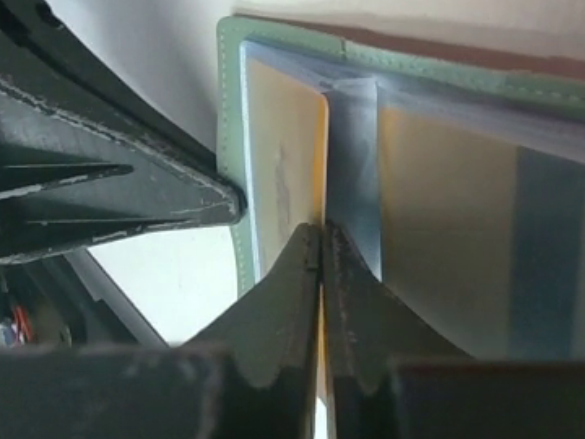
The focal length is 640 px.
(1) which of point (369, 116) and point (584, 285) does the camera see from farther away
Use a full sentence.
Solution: Ranking point (369, 116) and point (584, 285) by depth, the farther comes out as point (369, 116).
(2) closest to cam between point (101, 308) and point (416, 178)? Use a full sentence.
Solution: Comparing point (101, 308) and point (416, 178), the smaller distance from the camera belongs to point (416, 178).
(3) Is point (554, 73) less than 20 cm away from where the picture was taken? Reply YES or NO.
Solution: YES
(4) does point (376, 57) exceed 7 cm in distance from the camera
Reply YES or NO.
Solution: YES
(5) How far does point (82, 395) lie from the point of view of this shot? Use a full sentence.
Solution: The depth of point (82, 395) is 3.4 cm.
